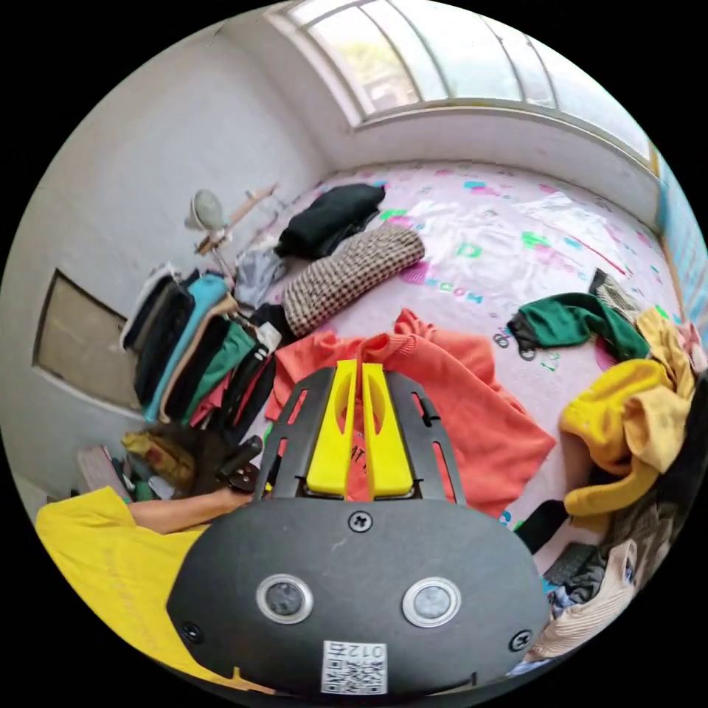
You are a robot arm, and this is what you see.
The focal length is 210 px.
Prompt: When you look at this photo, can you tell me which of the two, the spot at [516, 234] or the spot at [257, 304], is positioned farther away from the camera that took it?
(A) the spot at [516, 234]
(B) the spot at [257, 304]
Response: (B)

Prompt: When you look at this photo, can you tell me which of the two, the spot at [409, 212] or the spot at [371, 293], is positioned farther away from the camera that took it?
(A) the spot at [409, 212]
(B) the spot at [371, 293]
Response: (A)

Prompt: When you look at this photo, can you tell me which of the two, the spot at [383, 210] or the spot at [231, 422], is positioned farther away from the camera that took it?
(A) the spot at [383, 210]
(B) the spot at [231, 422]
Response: (A)

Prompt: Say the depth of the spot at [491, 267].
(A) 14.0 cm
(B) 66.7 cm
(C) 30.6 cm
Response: (B)

